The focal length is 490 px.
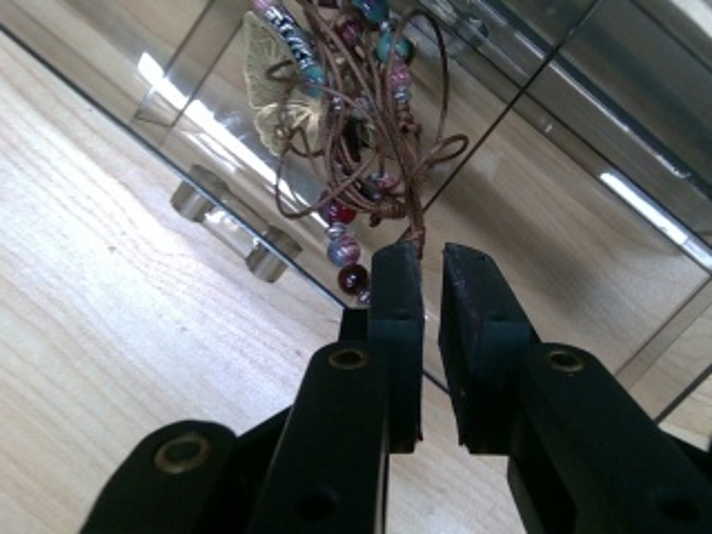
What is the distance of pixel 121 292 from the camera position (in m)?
0.172

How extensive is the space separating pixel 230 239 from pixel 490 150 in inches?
3.68

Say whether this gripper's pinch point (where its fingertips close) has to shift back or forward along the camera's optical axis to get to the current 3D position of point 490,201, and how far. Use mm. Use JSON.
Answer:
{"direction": "forward", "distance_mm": 50}

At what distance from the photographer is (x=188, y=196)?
12.5 cm

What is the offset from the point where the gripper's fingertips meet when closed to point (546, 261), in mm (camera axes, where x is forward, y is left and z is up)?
(49, -48, 8)

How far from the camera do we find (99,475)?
175 millimetres

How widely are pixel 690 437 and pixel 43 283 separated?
0.231 m

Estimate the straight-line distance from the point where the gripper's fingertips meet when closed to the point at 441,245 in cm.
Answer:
5.5

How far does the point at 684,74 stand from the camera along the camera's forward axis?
0.155 meters

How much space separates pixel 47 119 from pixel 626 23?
0.651 feet

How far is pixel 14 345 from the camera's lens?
6.91 inches

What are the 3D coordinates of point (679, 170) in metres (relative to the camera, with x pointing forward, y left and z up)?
(0.156, -0.110, 0.033)

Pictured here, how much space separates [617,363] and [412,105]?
4.44 inches

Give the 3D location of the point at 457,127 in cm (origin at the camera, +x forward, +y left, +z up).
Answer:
(16.1, -3.4, 4.7)

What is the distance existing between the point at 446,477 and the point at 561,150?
0.119 metres

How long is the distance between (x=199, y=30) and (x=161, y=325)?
0.101 metres

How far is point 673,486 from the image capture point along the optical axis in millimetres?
48

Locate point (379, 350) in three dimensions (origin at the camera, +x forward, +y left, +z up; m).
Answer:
(0.075, -0.004, -0.013)

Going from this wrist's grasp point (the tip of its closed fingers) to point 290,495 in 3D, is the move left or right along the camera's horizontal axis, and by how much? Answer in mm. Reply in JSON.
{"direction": "left", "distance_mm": 23}

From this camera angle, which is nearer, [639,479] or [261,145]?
[639,479]

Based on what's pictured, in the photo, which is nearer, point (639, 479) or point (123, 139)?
point (639, 479)

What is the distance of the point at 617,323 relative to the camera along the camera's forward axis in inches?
6.31

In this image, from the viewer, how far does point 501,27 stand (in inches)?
6.22

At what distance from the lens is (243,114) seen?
16.6 centimetres
